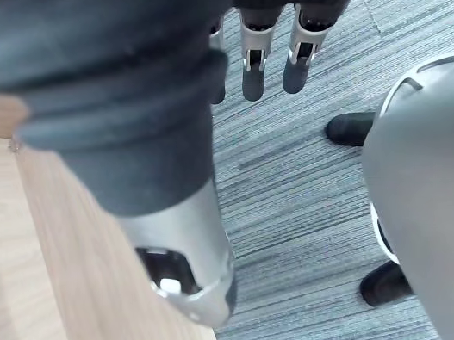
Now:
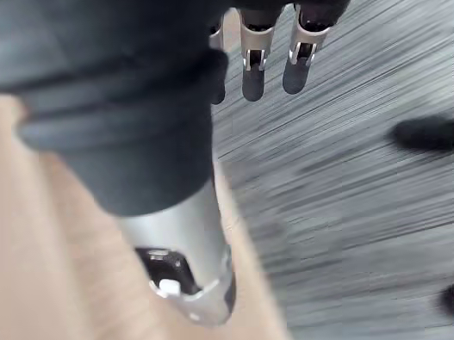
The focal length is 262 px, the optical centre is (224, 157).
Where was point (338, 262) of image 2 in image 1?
[272, 256]
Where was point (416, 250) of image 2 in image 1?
[341, 241]
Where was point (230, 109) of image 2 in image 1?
hidden
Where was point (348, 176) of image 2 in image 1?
[285, 171]
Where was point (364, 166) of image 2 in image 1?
[300, 162]
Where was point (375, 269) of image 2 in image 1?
[305, 261]
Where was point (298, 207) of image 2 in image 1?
[237, 201]
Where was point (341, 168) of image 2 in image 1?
[279, 163]
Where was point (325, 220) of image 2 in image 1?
[262, 214]
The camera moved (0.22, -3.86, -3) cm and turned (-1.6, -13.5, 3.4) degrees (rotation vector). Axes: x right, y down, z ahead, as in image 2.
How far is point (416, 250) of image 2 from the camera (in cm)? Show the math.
In image 1: (341, 241)
Lens distortion: small
With the camera's turn undone = (341, 241) rotated by (1.6, 13.5, -3.4) degrees = (430, 235)
Parallax in y = 235 − 250 = -15 px
Pixels from centre = 235 − 157 = 78 px
Depth = (focal length × move down − pixels from centre × move ahead) / parallax = (262 × (-3.86) − 78 × (-3)) / (-15) = (-1011.32 − (-234)) / (-15) = -777.32 / (-15) = 51.8 cm
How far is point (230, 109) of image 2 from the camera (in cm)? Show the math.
In image 1: hidden, so can't triangulate
Depth by eye ≈ 69.7 cm
